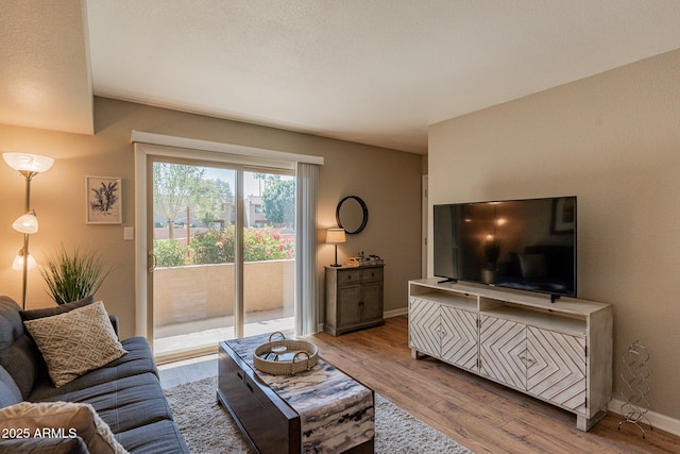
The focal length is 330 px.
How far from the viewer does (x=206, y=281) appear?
3561 millimetres

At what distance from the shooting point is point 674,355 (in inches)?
87.0

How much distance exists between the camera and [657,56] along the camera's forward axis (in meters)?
2.27

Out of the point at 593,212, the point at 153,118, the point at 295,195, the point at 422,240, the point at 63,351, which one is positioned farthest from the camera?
the point at 422,240

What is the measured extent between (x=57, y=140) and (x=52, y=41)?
1716 mm

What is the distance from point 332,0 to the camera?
173cm

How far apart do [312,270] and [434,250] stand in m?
1.54

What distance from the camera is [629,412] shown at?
2361 millimetres

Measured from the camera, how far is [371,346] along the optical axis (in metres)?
3.76

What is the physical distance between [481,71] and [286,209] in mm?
2573

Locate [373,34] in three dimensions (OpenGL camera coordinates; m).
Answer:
(0.21, 1.19, -2.05)

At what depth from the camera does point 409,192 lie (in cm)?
523

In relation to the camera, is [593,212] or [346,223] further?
[346,223]

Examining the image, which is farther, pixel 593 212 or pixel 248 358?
pixel 593 212

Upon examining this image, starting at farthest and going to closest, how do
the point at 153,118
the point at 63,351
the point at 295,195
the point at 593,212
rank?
the point at 295,195, the point at 153,118, the point at 593,212, the point at 63,351

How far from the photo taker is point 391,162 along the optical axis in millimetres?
5055

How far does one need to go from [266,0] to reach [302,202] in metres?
2.56

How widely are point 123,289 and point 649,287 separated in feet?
14.0

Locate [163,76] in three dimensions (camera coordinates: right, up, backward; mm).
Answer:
(-1399, 1193, -2605)

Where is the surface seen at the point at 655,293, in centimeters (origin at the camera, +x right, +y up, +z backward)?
(219, -46, -229)

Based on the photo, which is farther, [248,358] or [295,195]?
[295,195]

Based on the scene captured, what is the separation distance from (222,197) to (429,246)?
8.15 feet

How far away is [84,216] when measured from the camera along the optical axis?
9.57ft
